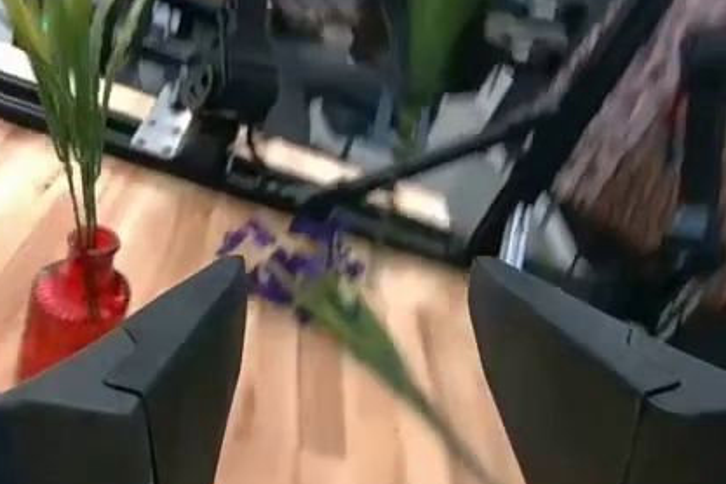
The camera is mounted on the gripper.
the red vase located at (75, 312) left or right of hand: left
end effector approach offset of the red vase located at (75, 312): 19.3 cm
